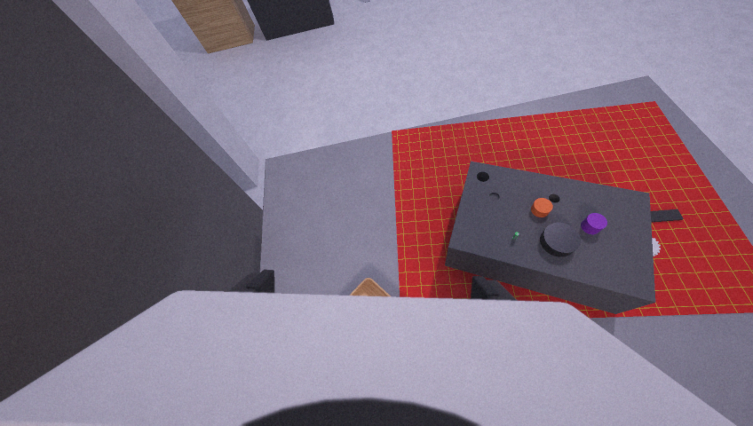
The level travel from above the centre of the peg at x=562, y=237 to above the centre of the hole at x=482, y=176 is 12.1 centimeters.
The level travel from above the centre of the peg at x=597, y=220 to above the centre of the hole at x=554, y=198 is 5.1 centimeters.
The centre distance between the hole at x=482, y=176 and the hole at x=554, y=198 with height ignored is 9.1 centimeters.
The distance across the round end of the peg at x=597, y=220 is 2.0 centimeters.
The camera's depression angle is 60°.
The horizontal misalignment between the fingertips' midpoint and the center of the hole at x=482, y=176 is 23.4 centimeters.
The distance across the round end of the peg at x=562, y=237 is 3.8 centimeters.
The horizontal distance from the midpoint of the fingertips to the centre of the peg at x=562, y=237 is 21.2 centimeters.
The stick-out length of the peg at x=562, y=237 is 1.4 centimeters.
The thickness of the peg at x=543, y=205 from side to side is 2.1 centimeters.
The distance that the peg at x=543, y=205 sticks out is 1.2 centimeters.
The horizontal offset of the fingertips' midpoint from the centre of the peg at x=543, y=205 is 23.0 centimeters.
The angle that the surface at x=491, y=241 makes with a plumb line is 90°.
